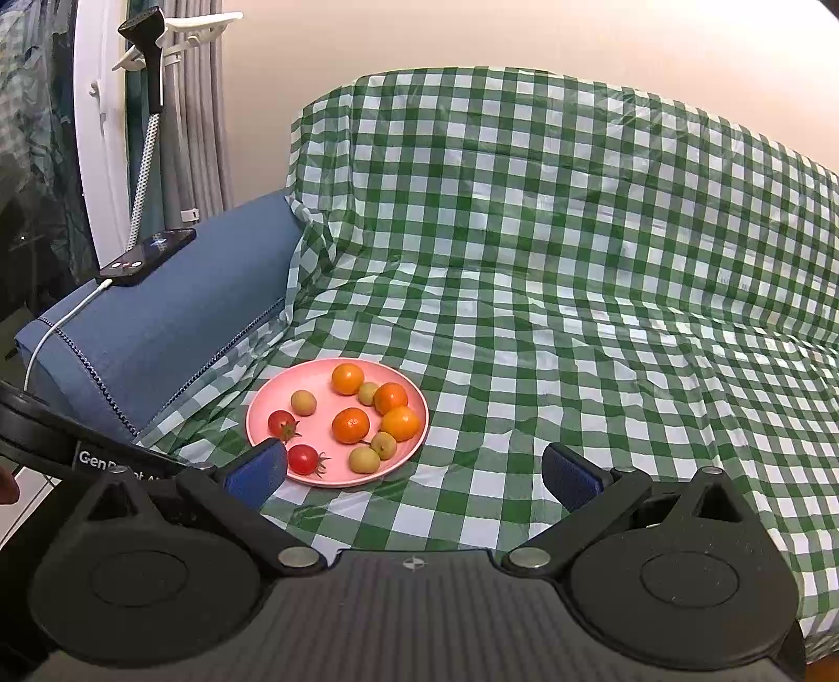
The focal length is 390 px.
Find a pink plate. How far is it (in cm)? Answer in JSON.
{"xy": [313, 375], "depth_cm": 47.7}
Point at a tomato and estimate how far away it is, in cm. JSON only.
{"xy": [304, 460], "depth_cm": 35.5}
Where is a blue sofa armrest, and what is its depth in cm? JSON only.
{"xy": [138, 342], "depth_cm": 33.9}
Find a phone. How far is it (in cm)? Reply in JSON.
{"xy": [152, 252], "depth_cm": 41.1}
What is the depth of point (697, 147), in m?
0.553
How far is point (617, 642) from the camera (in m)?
0.035
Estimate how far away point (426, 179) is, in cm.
70.0
